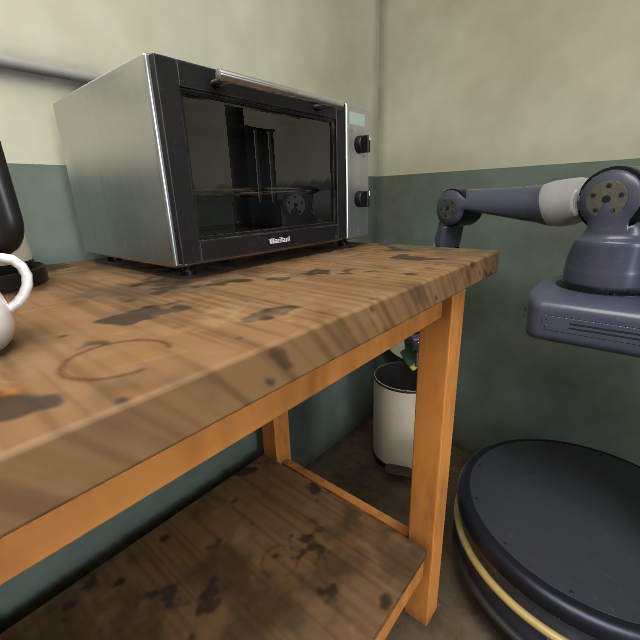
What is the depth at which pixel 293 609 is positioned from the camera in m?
0.711

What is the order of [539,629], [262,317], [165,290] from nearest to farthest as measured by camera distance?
[262,317], [165,290], [539,629]

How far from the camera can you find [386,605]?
0.712 m

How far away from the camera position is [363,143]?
707 millimetres

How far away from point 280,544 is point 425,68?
1467 millimetres

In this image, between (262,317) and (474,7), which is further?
(474,7)

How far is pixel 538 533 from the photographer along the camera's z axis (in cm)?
83.4

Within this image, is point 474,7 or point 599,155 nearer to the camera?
point 599,155

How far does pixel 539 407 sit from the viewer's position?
4.235 feet

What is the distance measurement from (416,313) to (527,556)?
68.0 centimetres

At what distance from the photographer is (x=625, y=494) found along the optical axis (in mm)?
932

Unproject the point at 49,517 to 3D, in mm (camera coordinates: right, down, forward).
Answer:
(-166, 122, 231)

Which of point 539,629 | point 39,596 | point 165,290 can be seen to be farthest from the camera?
point 39,596

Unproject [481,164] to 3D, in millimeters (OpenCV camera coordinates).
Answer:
(522, -502, 1214)

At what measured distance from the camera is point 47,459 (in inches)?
6.78

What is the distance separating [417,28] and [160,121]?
1192 mm

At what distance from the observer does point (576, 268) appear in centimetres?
73.9

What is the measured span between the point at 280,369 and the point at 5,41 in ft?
2.452

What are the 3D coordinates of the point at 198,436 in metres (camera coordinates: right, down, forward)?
(-0.099, 0.095, 0.306)

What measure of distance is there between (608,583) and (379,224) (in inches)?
48.39

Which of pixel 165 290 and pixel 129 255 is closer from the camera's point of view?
pixel 165 290

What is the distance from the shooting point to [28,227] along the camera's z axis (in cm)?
66.5

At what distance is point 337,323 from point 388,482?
1.196 meters
